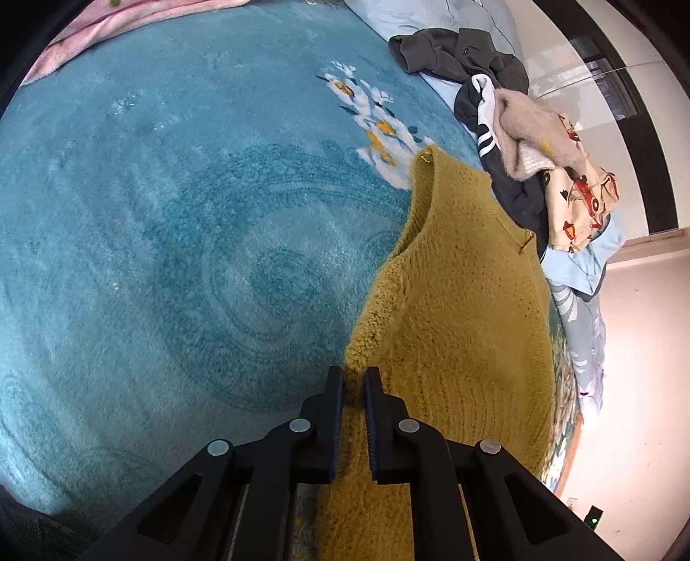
How far is the spot at pixel (300, 376) from me, looking through this camera in cm? about 14.8 centimetres
How far is the spot at pixel (221, 171) from me, looking through this camera in cm? about 13.9 centimetres
How far is the spot at pixel (340, 171) from me, looking through this camera in cm? about 19.2 centimetres
How far is the spot at pixel (369, 75) from me, looking through this camera in cm? about 24.0 centimetres
How far is the spot at pixel (280, 272) from me, looking through this camera in cm? about 15.2 centimetres
How far is the spot at pixel (211, 357) from me, looking through this camera in cm? about 12.1 centimetres
Measure the spot at pixel (221, 171) to the spot at pixel (280, 272), straight line. (in cm) about 7.8 centimetres
